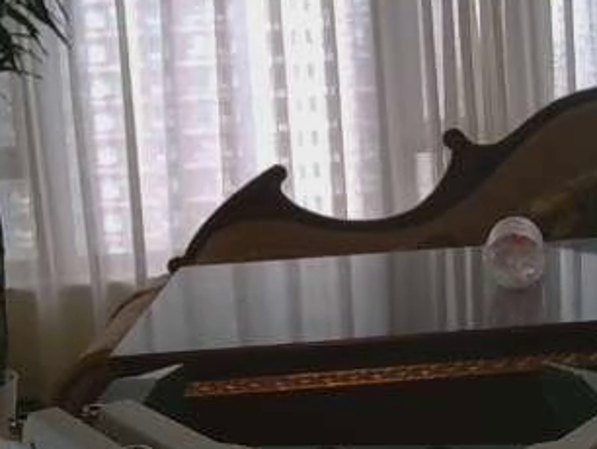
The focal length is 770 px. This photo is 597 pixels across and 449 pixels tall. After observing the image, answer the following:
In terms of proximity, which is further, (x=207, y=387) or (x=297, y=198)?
(x=297, y=198)

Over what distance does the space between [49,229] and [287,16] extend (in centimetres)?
118.8

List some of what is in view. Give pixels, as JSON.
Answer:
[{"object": "wad", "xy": [516, 250]}]

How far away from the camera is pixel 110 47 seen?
2.82m

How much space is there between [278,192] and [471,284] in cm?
149.2

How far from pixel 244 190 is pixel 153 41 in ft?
2.77

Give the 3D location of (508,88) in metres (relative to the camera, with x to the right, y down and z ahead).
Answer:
(0.804, -0.521, 2.906)

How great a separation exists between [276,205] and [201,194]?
64.7 cm

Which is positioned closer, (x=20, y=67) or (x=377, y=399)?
(x=377, y=399)

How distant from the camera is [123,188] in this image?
9.440 ft

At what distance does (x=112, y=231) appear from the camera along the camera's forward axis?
289.5 cm

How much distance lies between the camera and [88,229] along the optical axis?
9.483 ft

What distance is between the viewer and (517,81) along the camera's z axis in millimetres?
2908

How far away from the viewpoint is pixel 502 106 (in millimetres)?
2907

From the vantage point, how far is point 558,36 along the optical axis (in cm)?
289.3

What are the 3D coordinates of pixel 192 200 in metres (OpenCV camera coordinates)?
(-0.395, -0.093, 2.890)

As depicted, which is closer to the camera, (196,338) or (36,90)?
(196,338)

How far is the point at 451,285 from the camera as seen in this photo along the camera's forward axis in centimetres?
86.9
